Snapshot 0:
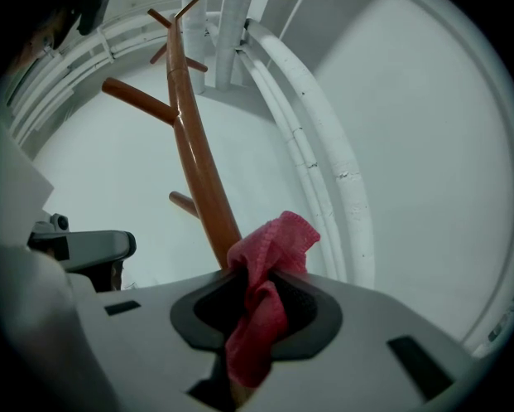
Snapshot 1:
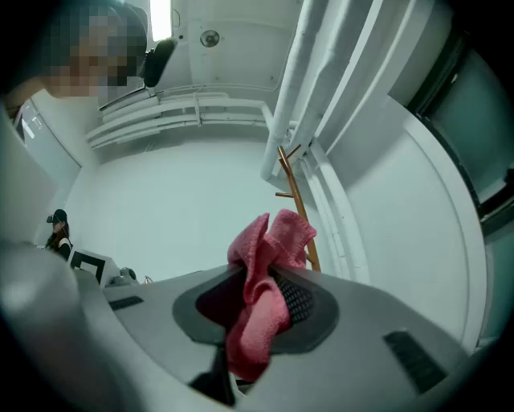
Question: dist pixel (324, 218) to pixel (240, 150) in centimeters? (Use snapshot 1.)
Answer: approximately 117.1 centimeters

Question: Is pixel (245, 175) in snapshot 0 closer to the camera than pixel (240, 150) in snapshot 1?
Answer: yes

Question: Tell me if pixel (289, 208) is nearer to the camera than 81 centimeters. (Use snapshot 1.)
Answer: no

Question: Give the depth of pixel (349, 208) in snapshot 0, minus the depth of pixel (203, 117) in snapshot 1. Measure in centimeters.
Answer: -75.6 centimeters

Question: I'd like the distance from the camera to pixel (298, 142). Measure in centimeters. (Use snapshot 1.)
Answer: approximately 84.2 centimeters

